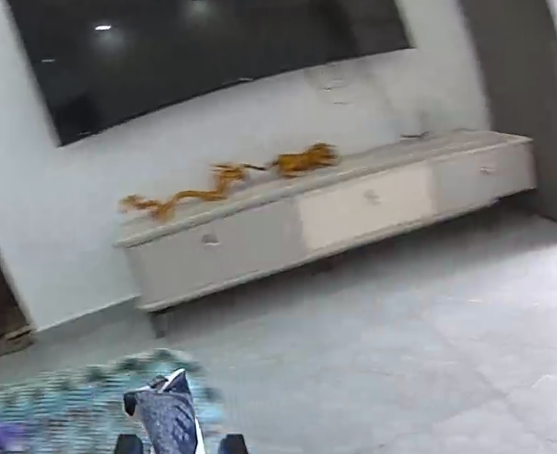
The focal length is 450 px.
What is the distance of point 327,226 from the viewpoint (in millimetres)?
1686

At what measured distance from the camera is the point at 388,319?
137.2cm

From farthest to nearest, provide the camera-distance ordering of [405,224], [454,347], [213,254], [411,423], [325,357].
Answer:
[405,224] > [213,254] > [325,357] > [454,347] > [411,423]

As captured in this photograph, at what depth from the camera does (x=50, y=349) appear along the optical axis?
5.883ft

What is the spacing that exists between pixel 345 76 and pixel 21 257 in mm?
1626

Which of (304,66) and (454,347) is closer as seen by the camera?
(454,347)

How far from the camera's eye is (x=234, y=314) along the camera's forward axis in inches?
64.80

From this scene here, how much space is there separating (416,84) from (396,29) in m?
0.27

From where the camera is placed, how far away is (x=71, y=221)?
173.0 centimetres

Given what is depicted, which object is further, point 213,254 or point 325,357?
point 213,254

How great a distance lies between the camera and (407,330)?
1.28 m

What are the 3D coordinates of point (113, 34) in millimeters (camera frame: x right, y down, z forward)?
(-590, -792, 1559)

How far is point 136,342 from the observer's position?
1.64 m

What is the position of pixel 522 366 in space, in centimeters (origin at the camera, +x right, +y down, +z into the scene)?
(65.0, 30.6, 98.6)

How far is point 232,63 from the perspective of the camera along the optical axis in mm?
1700

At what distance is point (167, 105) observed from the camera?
1.68 meters

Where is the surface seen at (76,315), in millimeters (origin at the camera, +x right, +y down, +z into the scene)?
(-913, 382, 1833)

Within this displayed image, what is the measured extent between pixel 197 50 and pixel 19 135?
810 mm

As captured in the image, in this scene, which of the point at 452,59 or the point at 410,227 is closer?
the point at 410,227

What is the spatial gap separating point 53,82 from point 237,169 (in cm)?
80.9

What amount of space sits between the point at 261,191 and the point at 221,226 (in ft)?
0.65

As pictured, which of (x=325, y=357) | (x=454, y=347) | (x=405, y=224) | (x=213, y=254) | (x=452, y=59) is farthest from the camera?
(x=452, y=59)

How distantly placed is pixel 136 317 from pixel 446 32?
6.598 feet
